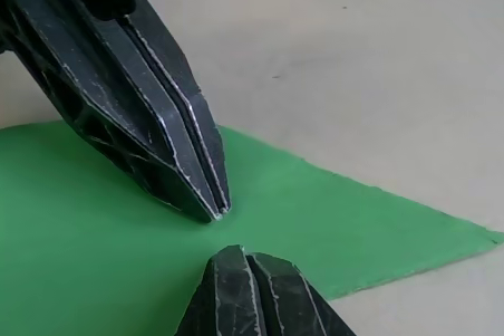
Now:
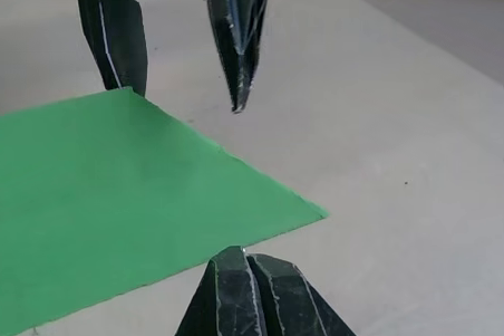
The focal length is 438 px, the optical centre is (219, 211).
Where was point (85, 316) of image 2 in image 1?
out of view
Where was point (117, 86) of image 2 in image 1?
moved
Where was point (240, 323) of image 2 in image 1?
on the gripper
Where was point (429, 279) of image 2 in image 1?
out of view
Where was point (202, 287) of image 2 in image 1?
on the gripper
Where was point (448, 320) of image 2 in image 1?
out of view
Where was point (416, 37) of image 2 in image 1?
out of view
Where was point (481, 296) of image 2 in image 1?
out of view
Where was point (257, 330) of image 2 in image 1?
on the gripper
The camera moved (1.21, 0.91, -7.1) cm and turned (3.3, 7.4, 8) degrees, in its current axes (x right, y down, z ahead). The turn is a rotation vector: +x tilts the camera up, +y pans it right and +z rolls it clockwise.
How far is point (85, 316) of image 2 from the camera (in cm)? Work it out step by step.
In image 1: out of view, so can't triangulate
Depth by eye ≈ 15.0 cm
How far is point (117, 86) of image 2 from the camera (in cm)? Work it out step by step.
In image 1: it moved, so can't triangulate
Depth by eye ≈ 16.6 cm
